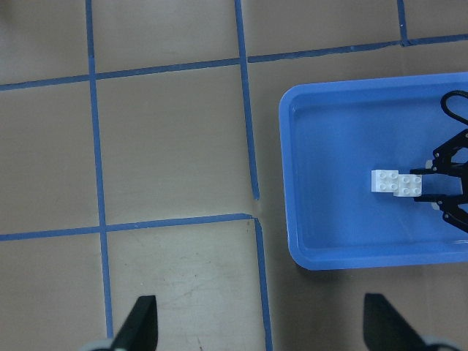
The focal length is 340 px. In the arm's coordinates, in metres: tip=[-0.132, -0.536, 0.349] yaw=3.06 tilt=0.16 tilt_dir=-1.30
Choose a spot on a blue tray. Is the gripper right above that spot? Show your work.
Blue tray: pixel (345, 129)
Going straight down, the gripper lands at: (257, 225)
Offset right in the image ≈ 0.134 m
Offset up in the image ≈ 0.143 m
Image right, in the arm's axes = (cos(yaw), sin(yaw)) = (cos(3.06), sin(3.06)) = (-0.997, 0.082)
Image up, in the arm's axes = (-sin(yaw), cos(yaw)) = (-0.082, -0.997)
Move = offset right × image right + offset up × image up = 0.134 × (-0.997, 0.082) + 0.143 × (-0.082, -0.997) = (-0.145, -0.132) m
Target = tip + move = (-0.132, -0.536) + (-0.145, -0.132) = (-0.277, -0.668) m
Distance to move = √((-0.145)² + (-0.132)²) = 0.196 m
Lined up (within 0.02 m)? 0.196 ≥ 0.02, so no
